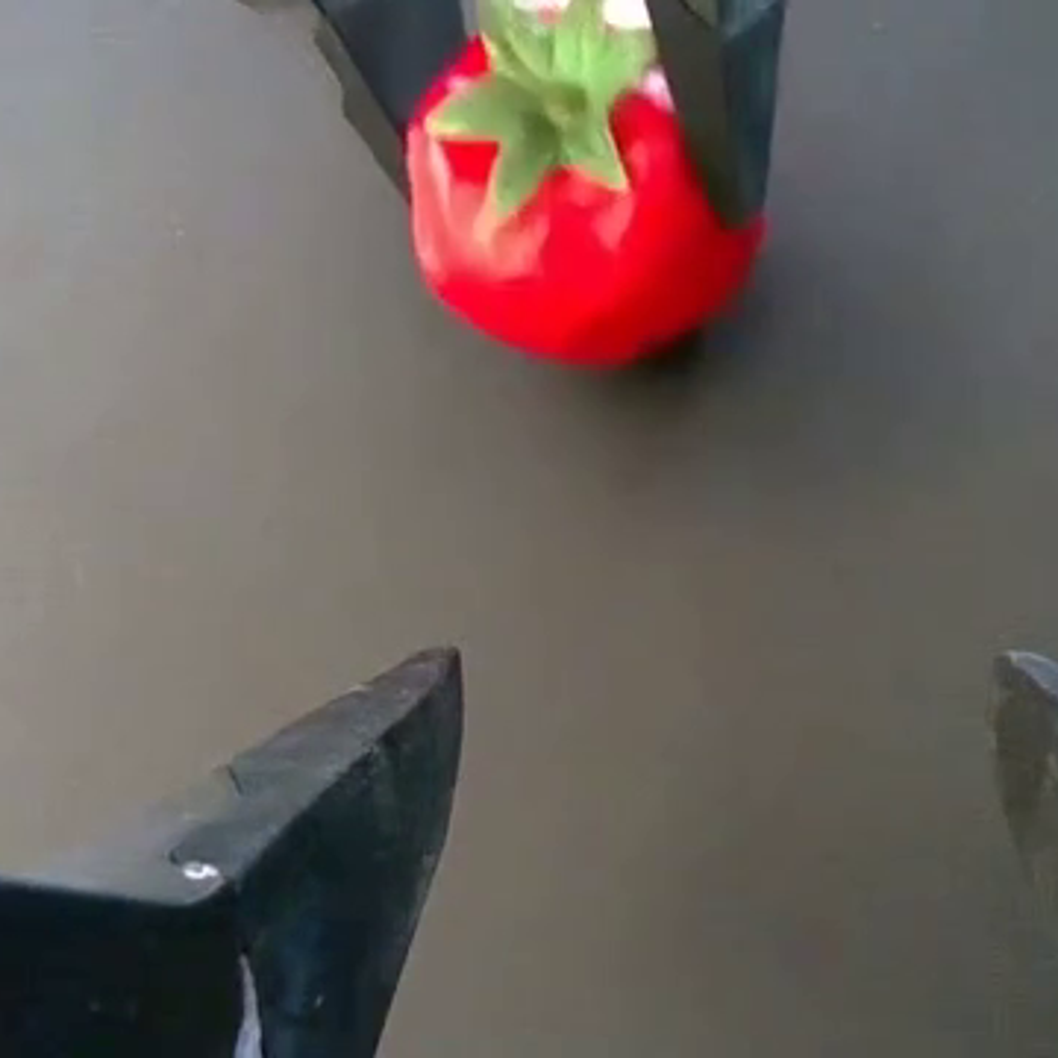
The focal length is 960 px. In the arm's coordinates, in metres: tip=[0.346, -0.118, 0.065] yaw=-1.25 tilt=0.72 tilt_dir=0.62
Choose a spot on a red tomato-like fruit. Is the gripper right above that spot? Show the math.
Red tomato-like fruit: at (580, 251)
Going straight down, the gripper lands at: (768, 765)
Error right in the image: about -0.022 m
Error up in the image: about 0.080 m
Image right, in the arm's axes = (cos(yaw), sin(yaw)) = (cos(-1.25), sin(-1.25)) = (0.315, -0.949)
Image up, in the arm's axes = (-sin(yaw), cos(yaw)) = (0.949, 0.315)
Move = error right * image right + error up * image up = -0.022 * (0.315, -0.949) + 0.080 * (0.949, 0.315) = (0.069, 0.046) m
New position = tip + move = (0.346, -0.118) + (0.069, 0.046) = (0.415, -0.072) m
Length of the move = sqrt(0.069^2 + 0.046^2) = 0.083 m
Lined up (within 0.02 m)? 0.083 >= 0.02, so no
